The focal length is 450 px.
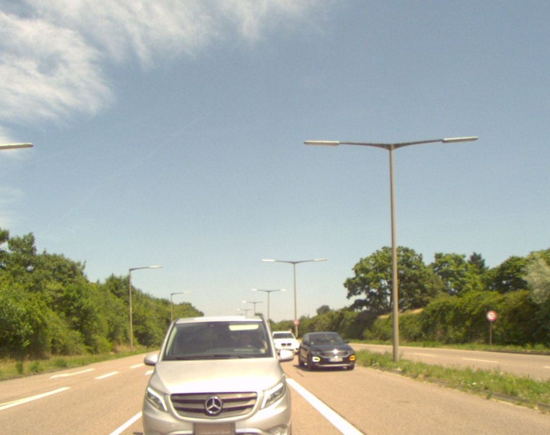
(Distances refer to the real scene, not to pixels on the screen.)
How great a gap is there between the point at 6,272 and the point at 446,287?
67380mm

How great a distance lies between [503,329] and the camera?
31.1m

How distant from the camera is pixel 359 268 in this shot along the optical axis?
6367 centimetres

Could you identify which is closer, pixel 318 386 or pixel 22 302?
pixel 318 386

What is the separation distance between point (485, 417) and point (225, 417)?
555 centimetres

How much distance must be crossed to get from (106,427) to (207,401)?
13.6ft

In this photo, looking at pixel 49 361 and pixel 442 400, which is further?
pixel 49 361

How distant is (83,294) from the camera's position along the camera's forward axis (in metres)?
36.0

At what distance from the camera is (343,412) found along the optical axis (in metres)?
8.71

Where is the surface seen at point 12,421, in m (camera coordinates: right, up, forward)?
(-5.59, -4.20, 8.48)

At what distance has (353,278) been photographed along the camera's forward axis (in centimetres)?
6427

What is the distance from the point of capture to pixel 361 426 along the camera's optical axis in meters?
7.32

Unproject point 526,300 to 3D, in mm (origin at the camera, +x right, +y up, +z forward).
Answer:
(16399, -5547, 30389)

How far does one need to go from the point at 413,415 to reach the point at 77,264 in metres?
37.8

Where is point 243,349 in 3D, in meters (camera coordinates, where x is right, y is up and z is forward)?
(-0.52, -2.10, 6.99)

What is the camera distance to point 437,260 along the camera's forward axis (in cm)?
8246

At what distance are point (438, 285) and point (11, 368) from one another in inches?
2599

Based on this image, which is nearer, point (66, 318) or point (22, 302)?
point (22, 302)

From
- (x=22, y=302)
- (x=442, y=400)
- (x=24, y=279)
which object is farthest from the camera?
(x=24, y=279)

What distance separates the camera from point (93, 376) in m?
18.3

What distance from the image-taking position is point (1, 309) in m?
23.7

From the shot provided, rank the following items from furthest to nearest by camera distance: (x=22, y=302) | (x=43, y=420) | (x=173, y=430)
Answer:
(x=22, y=302), (x=43, y=420), (x=173, y=430)

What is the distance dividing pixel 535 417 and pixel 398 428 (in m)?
2.68
